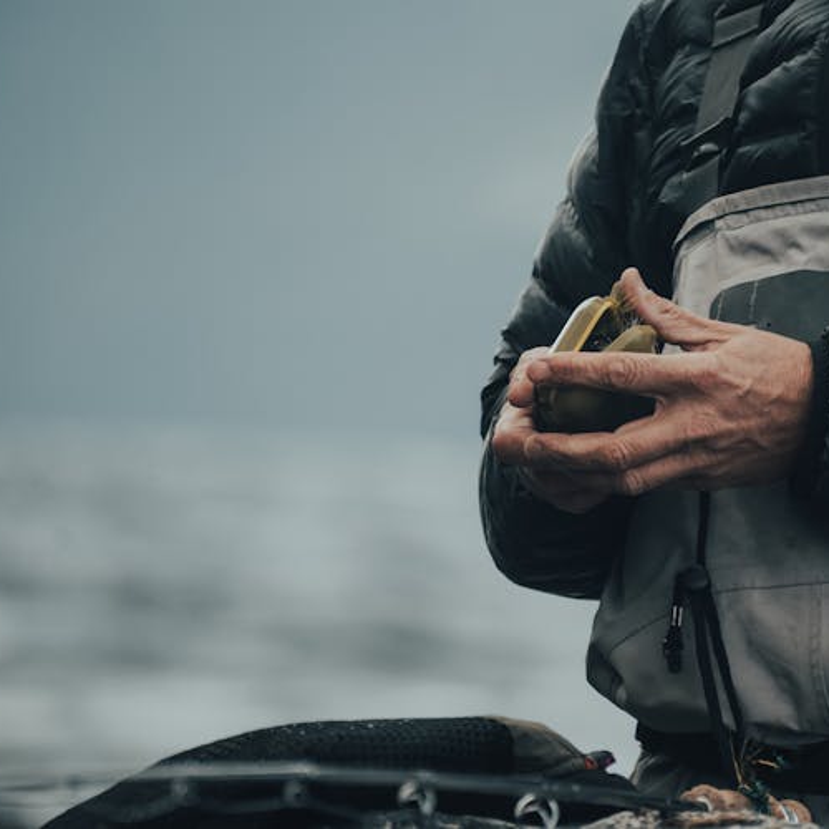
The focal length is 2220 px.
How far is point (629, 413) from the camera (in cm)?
129.9
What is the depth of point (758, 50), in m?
1.44
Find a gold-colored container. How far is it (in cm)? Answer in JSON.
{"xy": [602, 339], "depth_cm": 134.1}
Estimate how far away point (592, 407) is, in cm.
128.6
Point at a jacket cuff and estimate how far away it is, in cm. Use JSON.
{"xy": [814, 420], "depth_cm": 127.2}
